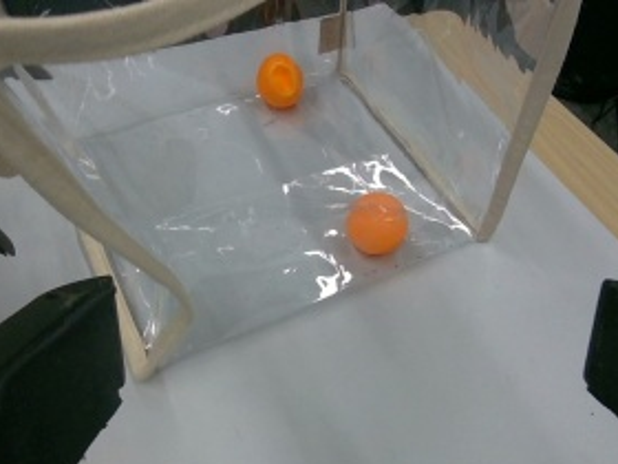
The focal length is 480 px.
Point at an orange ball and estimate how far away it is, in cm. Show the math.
Location: (376, 219)
Edges: (377, 193), (377, 255)
Size in pixels = 255 − 193 = 62 px
True size ≈ 3.9 cm
Depth = focal length × true size ÷ size in pixels = 480 × 3.9 ÷ 62 = 30.2 cm
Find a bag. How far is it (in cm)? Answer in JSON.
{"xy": [208, 180], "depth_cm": 34.8}
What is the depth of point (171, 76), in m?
0.399
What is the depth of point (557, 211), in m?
0.357
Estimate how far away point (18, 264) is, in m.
0.300
